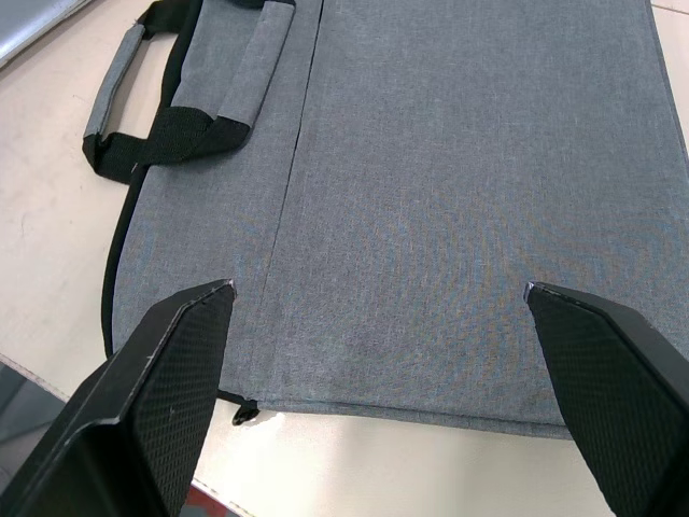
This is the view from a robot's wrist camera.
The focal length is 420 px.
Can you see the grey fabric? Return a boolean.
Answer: True
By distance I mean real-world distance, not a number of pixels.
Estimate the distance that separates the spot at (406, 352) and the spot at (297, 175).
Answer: 0.098 m.
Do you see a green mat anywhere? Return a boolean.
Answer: False
